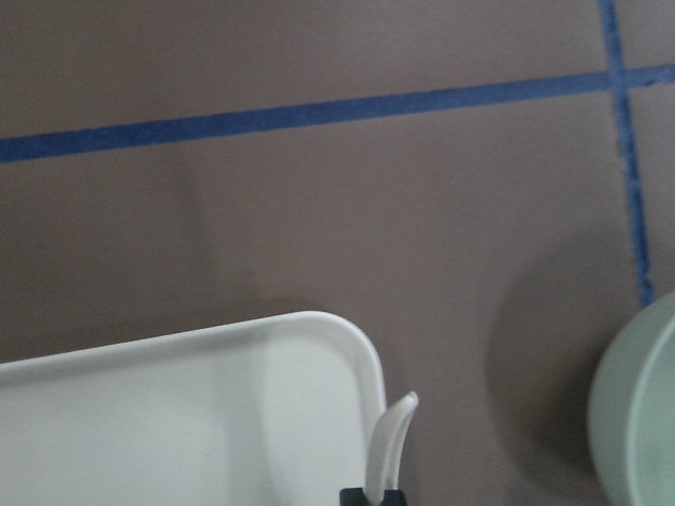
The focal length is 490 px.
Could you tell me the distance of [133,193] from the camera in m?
0.23

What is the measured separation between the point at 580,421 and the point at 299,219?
186 mm

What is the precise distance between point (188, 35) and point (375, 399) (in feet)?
0.65

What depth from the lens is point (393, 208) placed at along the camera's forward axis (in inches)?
9.86

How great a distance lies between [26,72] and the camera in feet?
0.72

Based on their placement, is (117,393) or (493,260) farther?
(493,260)

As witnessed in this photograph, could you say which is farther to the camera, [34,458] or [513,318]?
[513,318]

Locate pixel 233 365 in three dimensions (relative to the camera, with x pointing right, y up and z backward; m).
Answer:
(-0.049, -0.051, -0.229)

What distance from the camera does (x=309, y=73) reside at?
0.803 feet

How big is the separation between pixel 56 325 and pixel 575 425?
0.27 meters

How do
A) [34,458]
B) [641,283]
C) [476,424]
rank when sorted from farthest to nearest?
1. [641,283]
2. [476,424]
3. [34,458]

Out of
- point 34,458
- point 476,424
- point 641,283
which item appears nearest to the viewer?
point 34,458

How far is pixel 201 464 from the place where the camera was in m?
0.22

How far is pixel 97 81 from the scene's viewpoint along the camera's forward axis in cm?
22.5

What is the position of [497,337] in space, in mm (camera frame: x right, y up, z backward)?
(84, -43, -258)

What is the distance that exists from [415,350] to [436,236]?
5.9 centimetres

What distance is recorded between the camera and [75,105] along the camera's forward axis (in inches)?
8.79

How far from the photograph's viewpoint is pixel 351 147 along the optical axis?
0.812 feet

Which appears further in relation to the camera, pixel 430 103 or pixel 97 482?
pixel 430 103

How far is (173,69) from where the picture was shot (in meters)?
0.23

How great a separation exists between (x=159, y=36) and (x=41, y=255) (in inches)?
4.52

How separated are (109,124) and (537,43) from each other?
0.23 metres

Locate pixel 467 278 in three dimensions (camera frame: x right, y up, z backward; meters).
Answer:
(0.068, -0.012, -0.257)
